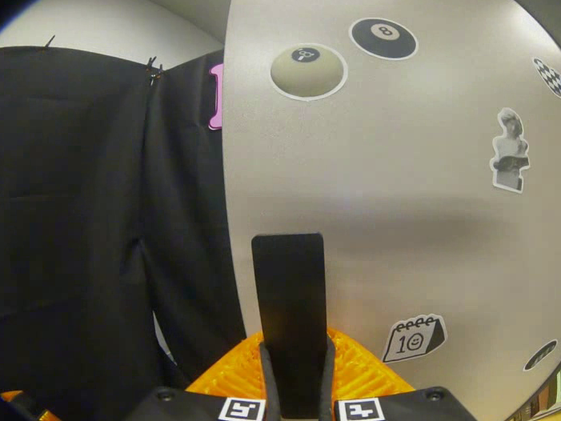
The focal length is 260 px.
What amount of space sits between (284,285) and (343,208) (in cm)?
5.5

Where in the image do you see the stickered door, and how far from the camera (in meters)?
(426, 208), 0.119 meters

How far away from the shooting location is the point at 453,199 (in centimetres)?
11.5

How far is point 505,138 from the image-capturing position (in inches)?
3.96

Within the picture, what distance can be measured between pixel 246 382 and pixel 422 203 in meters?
0.13

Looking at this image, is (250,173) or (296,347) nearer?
(296,347)

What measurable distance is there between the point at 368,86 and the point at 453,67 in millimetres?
62

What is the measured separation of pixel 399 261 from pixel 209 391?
117 millimetres

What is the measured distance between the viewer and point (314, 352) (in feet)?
0.34

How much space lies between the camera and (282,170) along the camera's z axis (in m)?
0.14

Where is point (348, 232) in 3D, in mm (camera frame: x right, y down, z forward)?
(36, 13, 130)

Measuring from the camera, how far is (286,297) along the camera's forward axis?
10.6cm

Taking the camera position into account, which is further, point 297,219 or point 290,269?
point 297,219

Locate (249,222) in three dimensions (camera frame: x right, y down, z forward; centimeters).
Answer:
(-1.8, 0.8, 14.2)

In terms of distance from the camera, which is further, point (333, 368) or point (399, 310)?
point (399, 310)

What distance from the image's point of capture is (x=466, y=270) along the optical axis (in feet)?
0.38

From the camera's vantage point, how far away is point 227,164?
145 millimetres

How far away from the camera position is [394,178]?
0.401 ft
